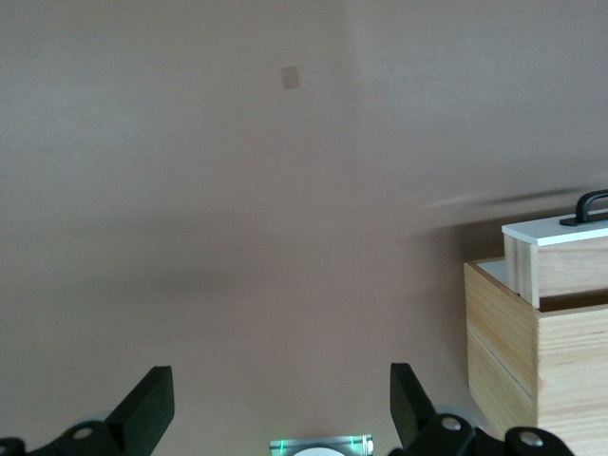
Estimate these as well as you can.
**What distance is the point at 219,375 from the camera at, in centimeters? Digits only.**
65.9

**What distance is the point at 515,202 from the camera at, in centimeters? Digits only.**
58.9

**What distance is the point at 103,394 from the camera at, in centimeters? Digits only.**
66.7

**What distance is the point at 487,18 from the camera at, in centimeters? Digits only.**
52.5

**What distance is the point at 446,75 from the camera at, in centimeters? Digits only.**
54.3

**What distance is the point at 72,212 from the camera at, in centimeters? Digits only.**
58.7

